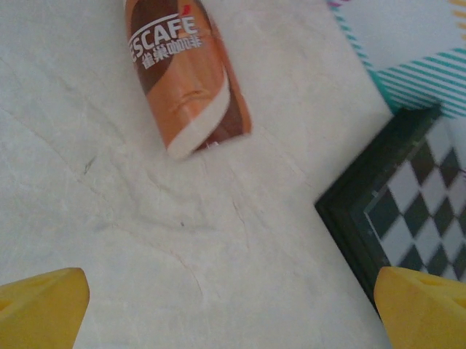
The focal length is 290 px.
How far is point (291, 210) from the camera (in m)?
0.272
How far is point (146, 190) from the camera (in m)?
0.206
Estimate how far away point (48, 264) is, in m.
0.180
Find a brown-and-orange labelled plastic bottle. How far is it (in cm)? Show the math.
Pixel: (190, 85)
Edges: (141, 83), (226, 52)
Apparent span = √((226 − 141)² + (83 − 52)²) = 90 px
Real span ≈ 5.3 cm
Distance = focal length × real span ÷ apparent span = 290 × 5.3 ÷ 90 = 17.1 cm
